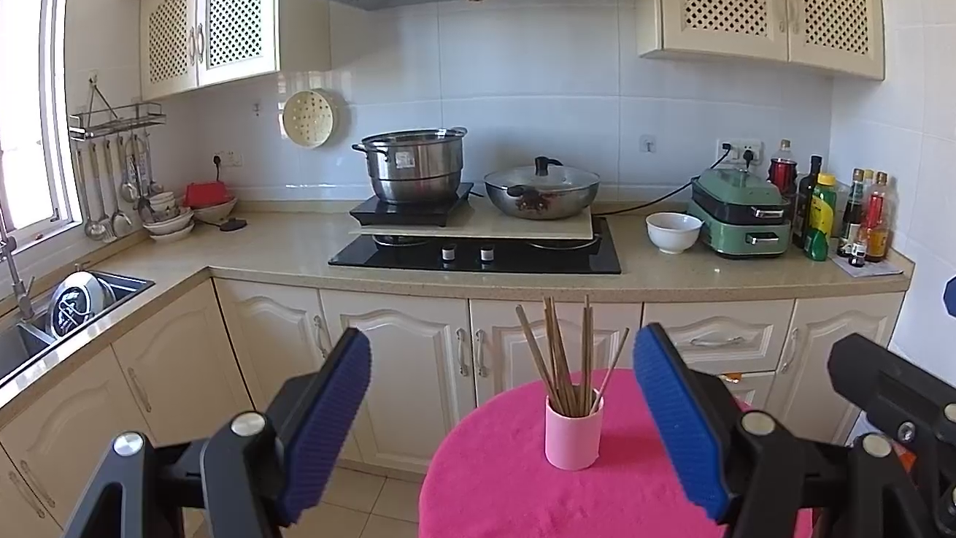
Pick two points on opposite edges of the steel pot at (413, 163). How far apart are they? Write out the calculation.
Real size ~ 26.1 cm
Opposite edges: (367, 170), (462, 168)
Size in the image = sqrt((462 - 367)**2 + (170 - 168)**2) = 95 px
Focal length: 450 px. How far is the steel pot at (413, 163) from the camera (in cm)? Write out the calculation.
Depth = focal length * real size / size in the image = 450 * 26.1 / 95 = 123.6 cm
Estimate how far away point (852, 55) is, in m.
0.93
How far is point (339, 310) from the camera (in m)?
1.09
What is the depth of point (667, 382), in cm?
9.6
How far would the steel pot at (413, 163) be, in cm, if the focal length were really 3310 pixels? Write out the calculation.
Depth = focal length * real size / size in the image = 3310 * 26.1 / 95 = 909.4 cm
